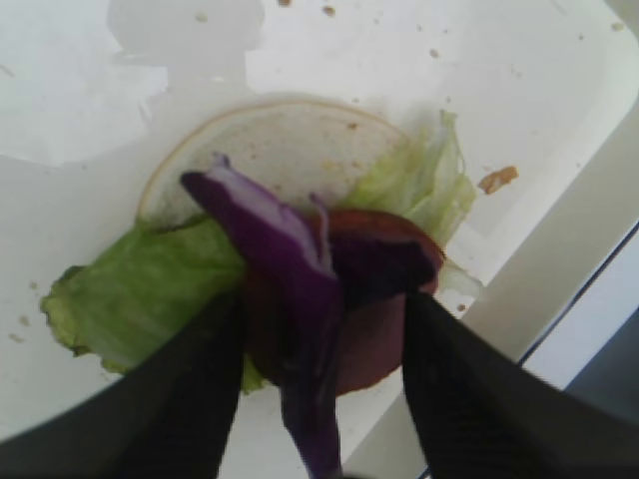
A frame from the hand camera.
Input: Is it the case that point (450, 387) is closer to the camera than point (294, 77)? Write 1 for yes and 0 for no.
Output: 1
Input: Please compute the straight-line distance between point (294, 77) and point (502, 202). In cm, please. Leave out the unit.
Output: 8.2
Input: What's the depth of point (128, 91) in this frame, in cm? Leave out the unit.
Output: 12.9
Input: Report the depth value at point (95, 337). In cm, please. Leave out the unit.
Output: 12.1
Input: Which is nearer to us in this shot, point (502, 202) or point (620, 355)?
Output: point (502, 202)
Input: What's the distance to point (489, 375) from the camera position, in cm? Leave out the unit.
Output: 7.9
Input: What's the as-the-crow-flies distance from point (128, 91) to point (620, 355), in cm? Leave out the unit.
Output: 20.8
